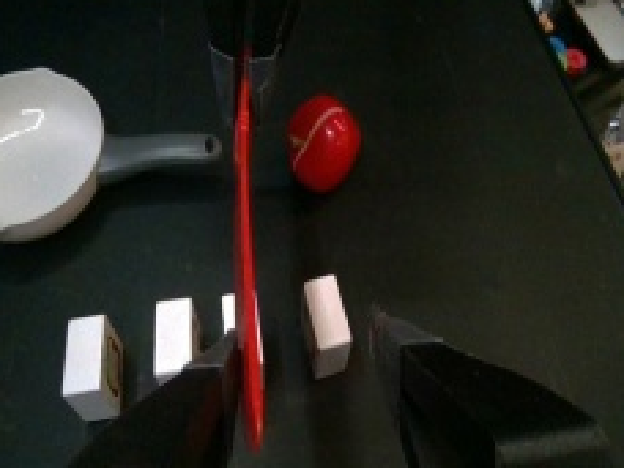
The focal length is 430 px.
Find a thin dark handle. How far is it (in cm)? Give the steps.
Pixel: (160, 149)
Edges: (99, 160), (214, 160)
Apparent span = 214 - 99 = 115 px
Actual span ≈ 9.5 cm
Depth = focal length * actual span / apparent span = 430 * 9.5 / 115 = 35.5 cm
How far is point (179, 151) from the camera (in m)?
0.352
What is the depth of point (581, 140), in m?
0.413
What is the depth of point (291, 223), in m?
0.362
